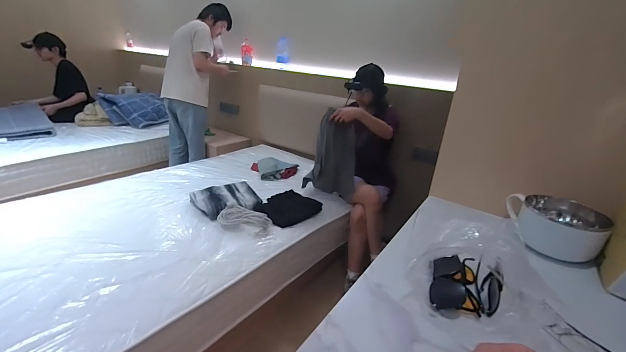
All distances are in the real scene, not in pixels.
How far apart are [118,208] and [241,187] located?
0.61 meters

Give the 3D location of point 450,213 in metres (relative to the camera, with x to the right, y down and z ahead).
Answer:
(0.345, 0.094, 0.745)

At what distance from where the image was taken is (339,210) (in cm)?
172.1

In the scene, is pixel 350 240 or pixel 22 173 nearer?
pixel 350 240

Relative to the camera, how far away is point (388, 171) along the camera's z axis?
2.08 metres

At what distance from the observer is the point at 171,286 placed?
1.02 m

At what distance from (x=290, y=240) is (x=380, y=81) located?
104.0 centimetres

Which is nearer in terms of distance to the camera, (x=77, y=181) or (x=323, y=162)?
(x=323, y=162)

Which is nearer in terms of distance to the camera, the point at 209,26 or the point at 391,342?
the point at 391,342

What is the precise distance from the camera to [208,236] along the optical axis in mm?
1314

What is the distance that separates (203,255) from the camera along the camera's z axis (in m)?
1.18

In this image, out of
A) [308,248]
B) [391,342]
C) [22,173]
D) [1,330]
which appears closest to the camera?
[391,342]

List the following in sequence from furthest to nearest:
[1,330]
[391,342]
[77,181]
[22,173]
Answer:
[77,181]
[22,173]
[1,330]
[391,342]

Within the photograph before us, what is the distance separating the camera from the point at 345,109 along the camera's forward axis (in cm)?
148.5

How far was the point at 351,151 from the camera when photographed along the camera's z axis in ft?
5.23

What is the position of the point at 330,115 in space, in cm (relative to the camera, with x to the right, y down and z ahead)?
(9.1, -30.6, 150.7)

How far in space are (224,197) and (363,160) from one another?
1.01 m

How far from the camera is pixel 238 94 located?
280.2 centimetres

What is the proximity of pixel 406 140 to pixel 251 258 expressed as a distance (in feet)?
4.05

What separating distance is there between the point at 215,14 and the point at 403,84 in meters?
1.75

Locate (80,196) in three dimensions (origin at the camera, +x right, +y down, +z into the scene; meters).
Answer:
(-1.262, 0.110, 1.611)

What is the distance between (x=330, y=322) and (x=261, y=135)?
2602 millimetres

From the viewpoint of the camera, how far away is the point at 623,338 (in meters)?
0.54
